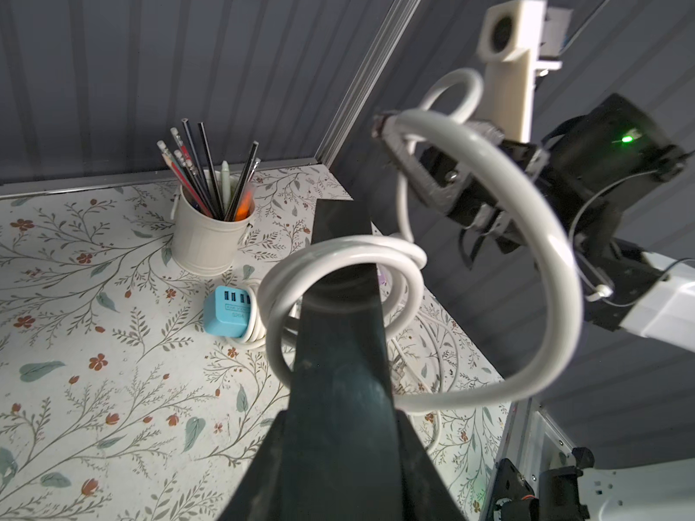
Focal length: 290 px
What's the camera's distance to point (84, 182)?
Approximately 41 centimeters
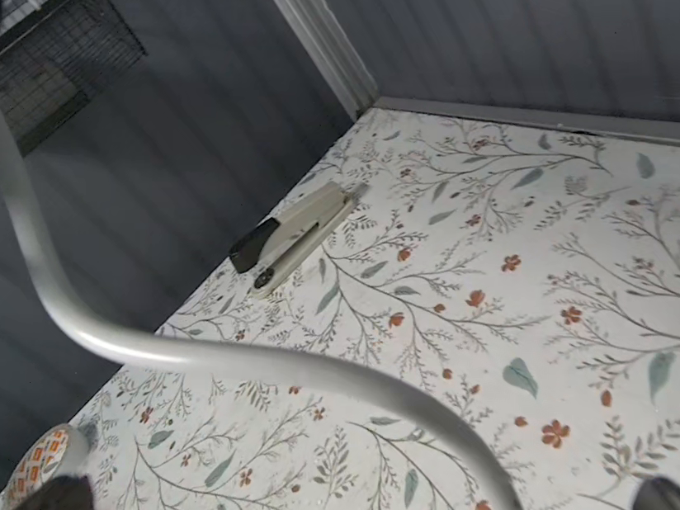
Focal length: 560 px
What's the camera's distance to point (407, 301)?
Approximately 49 centimeters
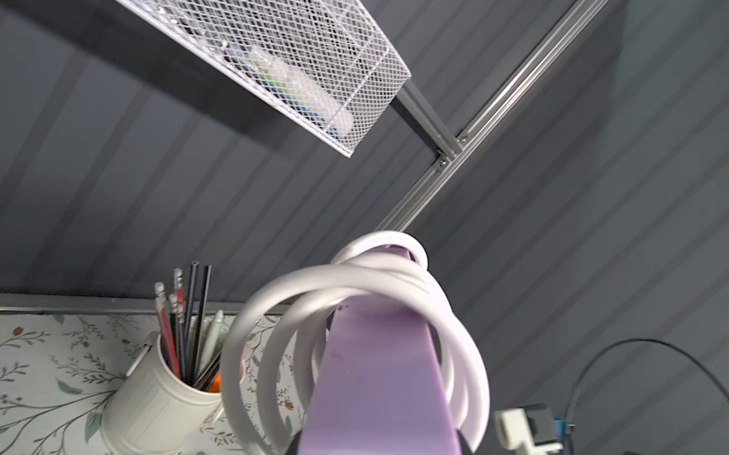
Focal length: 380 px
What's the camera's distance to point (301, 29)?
Approximately 36 centimeters
